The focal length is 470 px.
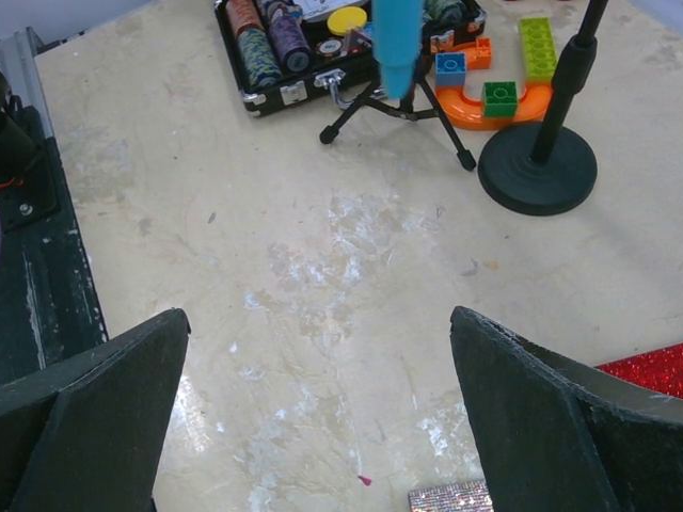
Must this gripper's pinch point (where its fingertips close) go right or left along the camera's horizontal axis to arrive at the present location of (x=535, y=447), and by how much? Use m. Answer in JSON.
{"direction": "right", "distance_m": 0.047}

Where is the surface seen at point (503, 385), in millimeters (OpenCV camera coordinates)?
(37, 30, 107)

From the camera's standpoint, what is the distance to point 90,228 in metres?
0.509

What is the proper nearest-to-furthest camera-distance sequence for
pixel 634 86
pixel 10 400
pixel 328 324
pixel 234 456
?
pixel 10 400 < pixel 234 456 < pixel 328 324 < pixel 634 86

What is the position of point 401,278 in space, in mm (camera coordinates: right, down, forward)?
(56, 21, 436)

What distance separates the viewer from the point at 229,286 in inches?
17.83

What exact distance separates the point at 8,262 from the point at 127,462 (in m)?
0.504

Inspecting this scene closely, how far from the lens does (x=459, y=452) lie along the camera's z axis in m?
0.360

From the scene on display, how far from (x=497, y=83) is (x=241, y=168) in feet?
0.944

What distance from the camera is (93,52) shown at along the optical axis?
26.23 inches

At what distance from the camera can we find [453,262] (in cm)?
43.7

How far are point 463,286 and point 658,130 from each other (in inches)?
10.57

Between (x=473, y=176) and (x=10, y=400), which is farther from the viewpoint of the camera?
(x=473, y=176)

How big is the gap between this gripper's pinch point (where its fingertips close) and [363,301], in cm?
28.4

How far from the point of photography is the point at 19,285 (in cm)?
47.4

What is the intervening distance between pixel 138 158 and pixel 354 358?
0.362 metres

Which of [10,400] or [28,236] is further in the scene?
[28,236]

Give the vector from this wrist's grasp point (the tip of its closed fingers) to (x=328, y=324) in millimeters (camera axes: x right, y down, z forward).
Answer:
(-4, 35, 275)

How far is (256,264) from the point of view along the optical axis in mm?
462

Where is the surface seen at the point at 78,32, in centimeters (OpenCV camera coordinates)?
(-43.4, -36.9, 74.2)

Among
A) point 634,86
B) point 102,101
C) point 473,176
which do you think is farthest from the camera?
point 102,101

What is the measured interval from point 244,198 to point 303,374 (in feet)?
0.679

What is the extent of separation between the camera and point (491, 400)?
0.375 ft

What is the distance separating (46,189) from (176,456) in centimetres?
35.7

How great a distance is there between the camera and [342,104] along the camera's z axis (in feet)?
1.763

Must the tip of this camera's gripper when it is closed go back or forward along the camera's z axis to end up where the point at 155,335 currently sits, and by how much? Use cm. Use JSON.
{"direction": "back", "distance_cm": 3.0}

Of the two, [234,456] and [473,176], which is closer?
[234,456]
